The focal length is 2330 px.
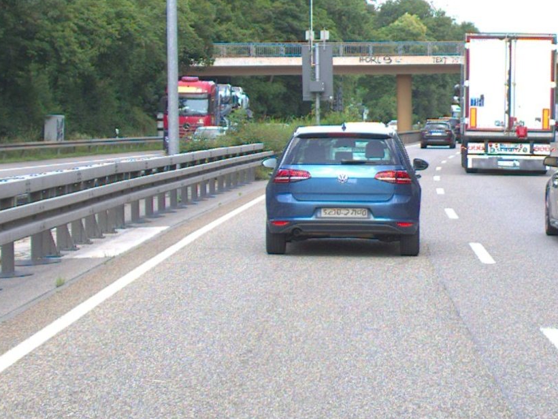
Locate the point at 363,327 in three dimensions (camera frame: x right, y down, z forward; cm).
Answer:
(62, 86, 1720)

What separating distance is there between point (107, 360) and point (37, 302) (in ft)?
15.5

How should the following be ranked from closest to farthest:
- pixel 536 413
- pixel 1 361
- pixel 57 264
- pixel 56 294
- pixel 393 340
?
pixel 536 413
pixel 1 361
pixel 393 340
pixel 56 294
pixel 57 264

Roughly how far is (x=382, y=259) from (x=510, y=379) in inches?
434

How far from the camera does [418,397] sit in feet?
42.1

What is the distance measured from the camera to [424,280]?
72.5 feet

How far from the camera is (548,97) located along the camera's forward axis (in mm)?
64725

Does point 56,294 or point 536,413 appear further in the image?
point 56,294

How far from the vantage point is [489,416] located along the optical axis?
39.7ft

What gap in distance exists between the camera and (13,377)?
45.3 ft

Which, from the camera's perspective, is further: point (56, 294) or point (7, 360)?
point (56, 294)

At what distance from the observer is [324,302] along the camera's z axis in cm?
1934

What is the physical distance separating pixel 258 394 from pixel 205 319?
194 inches

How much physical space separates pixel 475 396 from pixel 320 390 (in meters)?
0.88

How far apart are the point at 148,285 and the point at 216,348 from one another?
5826mm

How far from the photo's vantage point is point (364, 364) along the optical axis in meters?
14.5

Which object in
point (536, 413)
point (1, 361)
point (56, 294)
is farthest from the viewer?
point (56, 294)

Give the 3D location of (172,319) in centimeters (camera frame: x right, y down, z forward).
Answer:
(-81, 82, 1780)

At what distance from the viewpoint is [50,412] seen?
12.1m

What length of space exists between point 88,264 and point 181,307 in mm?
6252

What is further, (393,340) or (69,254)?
(69,254)

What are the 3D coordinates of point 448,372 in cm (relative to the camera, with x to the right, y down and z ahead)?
(103, 98, 1418)

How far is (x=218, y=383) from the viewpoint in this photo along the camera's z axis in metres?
13.5
